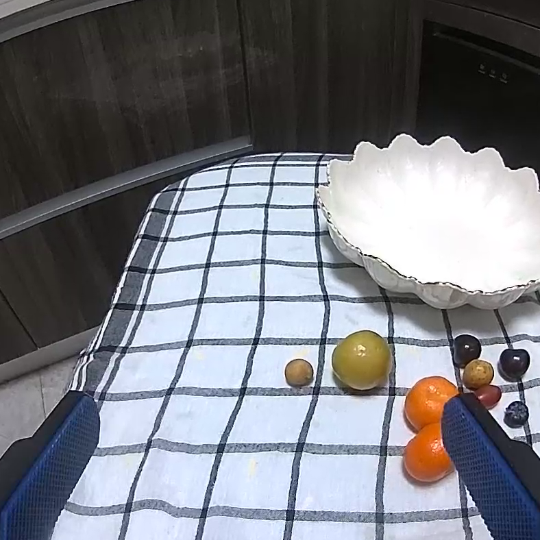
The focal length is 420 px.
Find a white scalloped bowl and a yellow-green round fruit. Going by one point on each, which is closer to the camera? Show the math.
White scalloped bowl: at (447, 226), depth ≈ 47.8 cm
Yellow-green round fruit: at (360, 359), depth ≈ 31.5 cm
Comparison: 31.5 < 47.8
Closer to the camera: yellow-green round fruit
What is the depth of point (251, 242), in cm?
48.1
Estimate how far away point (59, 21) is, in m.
0.51
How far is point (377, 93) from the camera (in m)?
0.86
